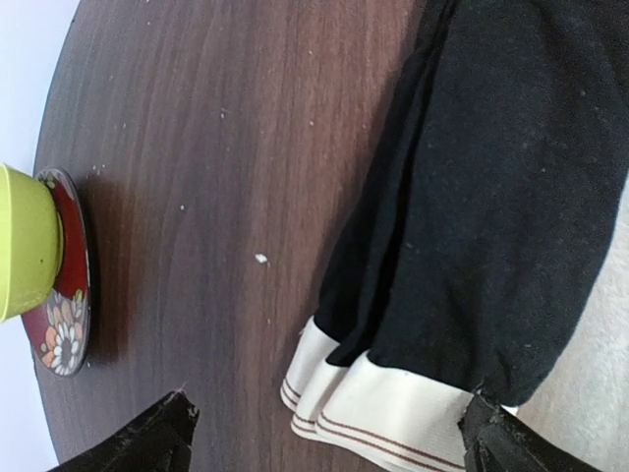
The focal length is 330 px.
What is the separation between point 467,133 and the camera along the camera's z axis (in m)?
0.093

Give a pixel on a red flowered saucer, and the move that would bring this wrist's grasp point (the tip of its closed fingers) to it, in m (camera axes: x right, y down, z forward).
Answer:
(64, 314), offset (-0.196, -0.002, 0.100)

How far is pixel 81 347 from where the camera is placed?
174mm

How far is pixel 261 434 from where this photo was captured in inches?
5.54

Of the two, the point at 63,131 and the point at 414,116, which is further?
the point at 63,131

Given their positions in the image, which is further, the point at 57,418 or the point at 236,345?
the point at 57,418

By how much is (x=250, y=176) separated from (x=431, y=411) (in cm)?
11.9

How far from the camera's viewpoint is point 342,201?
128 millimetres

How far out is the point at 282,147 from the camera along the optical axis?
0.450 feet

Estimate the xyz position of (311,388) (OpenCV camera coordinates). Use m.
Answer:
(-0.004, 0.051, 0.111)

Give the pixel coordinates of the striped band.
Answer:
[393,398]

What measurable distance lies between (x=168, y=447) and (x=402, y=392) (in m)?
0.075

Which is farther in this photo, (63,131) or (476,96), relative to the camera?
(63,131)

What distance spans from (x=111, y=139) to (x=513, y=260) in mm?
234

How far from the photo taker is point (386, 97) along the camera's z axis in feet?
0.398

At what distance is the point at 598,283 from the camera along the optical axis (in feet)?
0.304

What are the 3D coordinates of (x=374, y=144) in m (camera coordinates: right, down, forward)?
(0.020, -0.039, 0.123)

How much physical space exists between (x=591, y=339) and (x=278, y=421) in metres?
0.137

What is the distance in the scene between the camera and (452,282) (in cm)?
9.8
